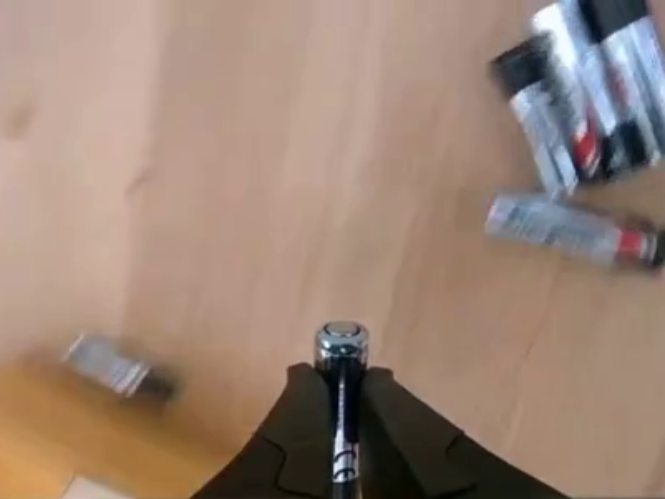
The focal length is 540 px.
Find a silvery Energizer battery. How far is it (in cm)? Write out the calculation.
Location: (518, 67)
Opposite edges: (516, 47), (554, 195)
Apparent span = √((554 − 516)² + (195 − 47)²) = 153 px
True span ≈ 4.2 cm
Distance from the camera = focal length × true span ÷ apparent span = 540 × 4.2 ÷ 153 = 14.8 cm
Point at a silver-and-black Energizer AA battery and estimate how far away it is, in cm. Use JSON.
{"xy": [599, 126], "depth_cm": 14.4}
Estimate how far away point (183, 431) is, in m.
0.208
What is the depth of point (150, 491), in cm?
17.3
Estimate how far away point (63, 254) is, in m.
0.203
